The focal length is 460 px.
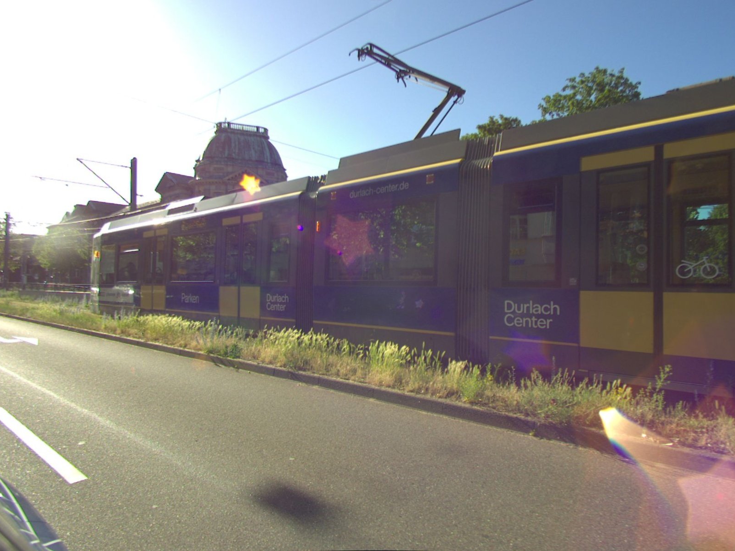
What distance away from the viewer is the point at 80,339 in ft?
36.4

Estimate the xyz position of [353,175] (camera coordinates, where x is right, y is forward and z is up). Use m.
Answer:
(-0.22, 7.59, 1.61)

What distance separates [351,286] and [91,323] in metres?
9.24

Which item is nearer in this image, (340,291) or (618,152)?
(618,152)

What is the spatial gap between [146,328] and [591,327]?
31.5ft

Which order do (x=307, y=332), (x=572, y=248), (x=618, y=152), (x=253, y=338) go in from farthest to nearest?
(x=253, y=338)
(x=307, y=332)
(x=572, y=248)
(x=618, y=152)

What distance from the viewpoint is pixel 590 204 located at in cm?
493

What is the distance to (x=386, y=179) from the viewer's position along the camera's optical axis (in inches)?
279

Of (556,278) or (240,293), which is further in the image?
(240,293)

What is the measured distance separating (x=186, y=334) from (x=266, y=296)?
207 centimetres

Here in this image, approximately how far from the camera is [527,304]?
547 centimetres

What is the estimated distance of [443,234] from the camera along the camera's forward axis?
6384 mm

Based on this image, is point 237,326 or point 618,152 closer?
point 618,152

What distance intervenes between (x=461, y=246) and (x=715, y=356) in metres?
2.98

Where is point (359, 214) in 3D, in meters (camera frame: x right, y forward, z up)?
(-0.18, 10.75, 1.38)

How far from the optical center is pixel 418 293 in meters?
6.55

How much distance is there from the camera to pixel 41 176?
803 inches

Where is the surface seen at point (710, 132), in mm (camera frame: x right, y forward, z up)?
(3316, 4340, 1348)

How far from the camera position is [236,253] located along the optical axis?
378 inches

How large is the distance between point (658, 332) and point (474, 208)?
2.55 meters

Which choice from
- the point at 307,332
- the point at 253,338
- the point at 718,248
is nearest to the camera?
the point at 718,248

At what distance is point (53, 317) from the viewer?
14899 millimetres

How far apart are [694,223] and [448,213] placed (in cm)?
285
